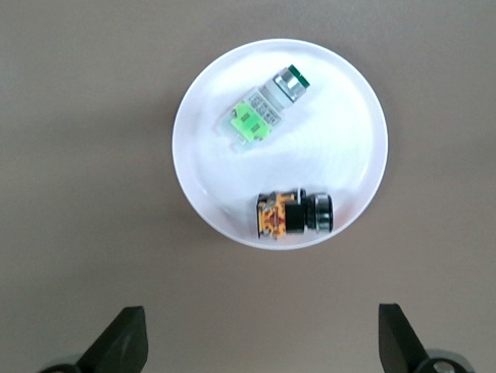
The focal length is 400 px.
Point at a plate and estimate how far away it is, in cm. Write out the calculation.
Position in the image: (328, 148)
Edge pixels: (172, 144), (387, 144)
Size in the image = 387 - 172 = 215 px
True size ≈ 18.3 cm
Distance from the camera = focal length × true size / size in the image = 400 × 18.3 / 215 = 34.0 cm
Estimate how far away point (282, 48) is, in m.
0.322
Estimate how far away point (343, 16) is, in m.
0.326
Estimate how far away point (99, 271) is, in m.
0.384
